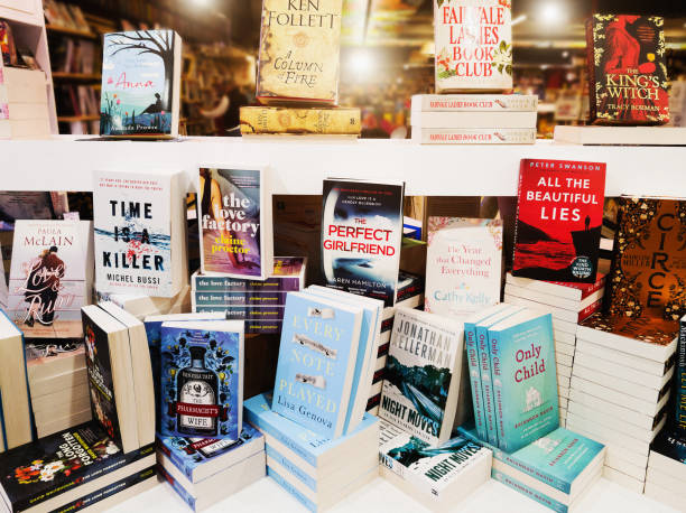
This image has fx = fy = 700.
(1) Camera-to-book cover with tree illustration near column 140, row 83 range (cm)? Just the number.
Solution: 130
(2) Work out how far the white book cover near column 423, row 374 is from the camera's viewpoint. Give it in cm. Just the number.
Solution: 123
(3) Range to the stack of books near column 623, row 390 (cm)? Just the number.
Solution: 118
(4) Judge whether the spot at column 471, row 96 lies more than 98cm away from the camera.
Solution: yes
